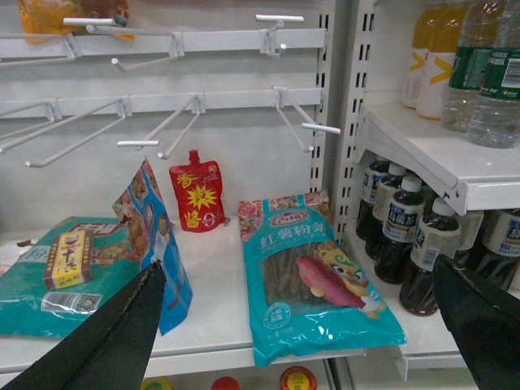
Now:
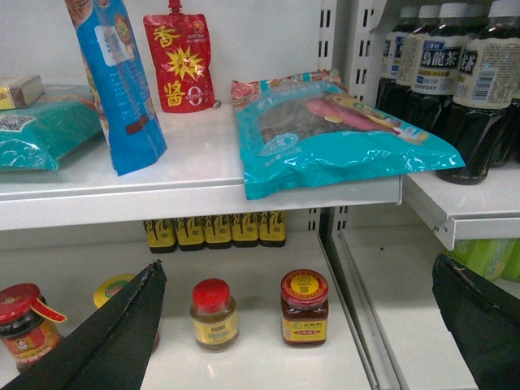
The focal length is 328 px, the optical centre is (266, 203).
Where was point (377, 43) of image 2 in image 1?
[358, 170]
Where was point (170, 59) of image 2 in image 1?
[189, 195]
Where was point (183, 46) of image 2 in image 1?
[200, 185]
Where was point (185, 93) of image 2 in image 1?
[201, 219]
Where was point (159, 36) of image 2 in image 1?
[181, 180]
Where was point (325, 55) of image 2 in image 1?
[316, 177]
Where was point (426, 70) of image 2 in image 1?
[392, 223]
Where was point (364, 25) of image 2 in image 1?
[348, 156]
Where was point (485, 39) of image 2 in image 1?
[429, 227]
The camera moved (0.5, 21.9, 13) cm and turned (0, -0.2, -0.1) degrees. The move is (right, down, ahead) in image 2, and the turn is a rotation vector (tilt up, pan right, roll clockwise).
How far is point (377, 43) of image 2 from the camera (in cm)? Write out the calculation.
Same point in image 1: (358, 170)
Lens distortion: small
With the camera's turn undone = (358, 170) rotated by (0, 0.2, 0.1) degrees = (359, 170)
Parallax in y = 170 - 43 = 127 px
Pixels from centre = 170 - 203 = -33 px
Depth = (focal length * move down - pixels from centre * move ahead) / parallax = (328 * 21.9 - (-33) * 13) / 127 = (7183.2 - (-429)) / 127 = 7612.2 / 127 = 59.9 cm
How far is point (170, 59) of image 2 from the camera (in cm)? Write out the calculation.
Same point in image 1: (189, 195)
Lens distortion: small
With the camera's turn undone = (189, 195) rotated by (0, 0.2, 0.1) degrees = (190, 195)
Parallax in y = 195 - 59 = 136 px
Pixels from centre = 195 - 203 = -8 px
Depth = (focal length * move down - pixels from centre * move ahead) / parallax = (328 * 21.9 - (-8) * 13) / 136 = (7183.2 - (-104)) / 136 = 7287.2 / 136 = 53.6 cm
